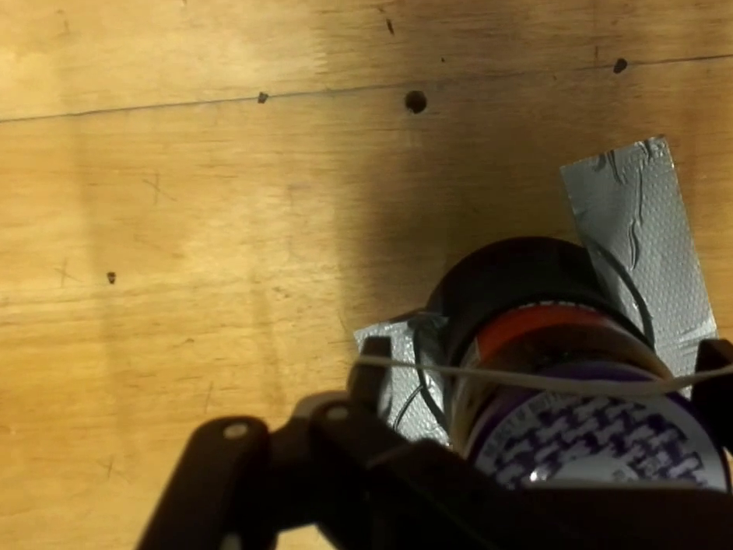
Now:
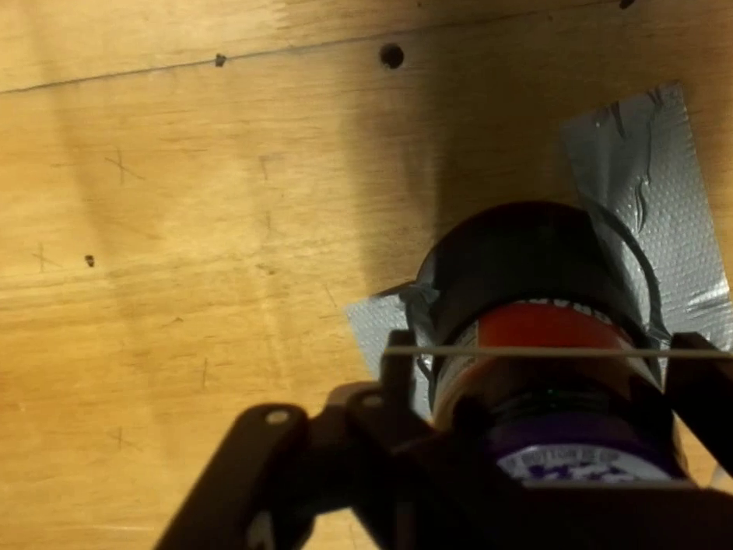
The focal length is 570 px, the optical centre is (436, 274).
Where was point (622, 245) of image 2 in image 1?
[619, 281]
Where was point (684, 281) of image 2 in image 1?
[675, 318]
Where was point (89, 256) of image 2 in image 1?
[111, 273]
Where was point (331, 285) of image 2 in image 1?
[342, 310]
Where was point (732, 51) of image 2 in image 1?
[709, 113]
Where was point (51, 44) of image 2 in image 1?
[110, 76]
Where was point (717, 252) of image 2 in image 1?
[704, 291]
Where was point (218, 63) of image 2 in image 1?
[260, 100]
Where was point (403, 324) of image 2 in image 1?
[410, 351]
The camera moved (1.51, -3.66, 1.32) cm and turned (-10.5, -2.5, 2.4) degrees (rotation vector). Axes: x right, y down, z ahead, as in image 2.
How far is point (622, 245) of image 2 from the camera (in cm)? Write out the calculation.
In image 1: (619, 281)
Lens distortion: small
With the camera's turn undone = (619, 281) rotated by (10.5, 2.5, -2.4) degrees = (648, 166)
Disparity in y = 166 - 245 = -79 px
Pixels from centre = 166 - 274 = -108 px
Depth = (focal length * move down - pixels from centre * move ahead) / disparity = (570 * (-3.66) - (-108) * 1.32) / (-79) = (-2086.2 - (-142.56)) / (-79) = -1943.64 / (-79) = 24.6 cm
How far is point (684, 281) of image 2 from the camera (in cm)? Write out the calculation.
In image 1: (675, 318)
Lens distortion: small
With the camera's turn undone = (675, 318) rotated by (10.5, 2.5, -2.4) degrees = (705, 202)
Disparity in y = 202 - 281 = -79 px
Pixels from centre = 202 - 274 = -72 px
Depth = (focal length * move down - pixels from centre * move ahead) / disparity = (570 * (-3.66) - (-72) * 1.32) / (-79) = (-2086.2 - (-95.04)) / (-79) = -1991.16 / (-79) = 25.2 cm
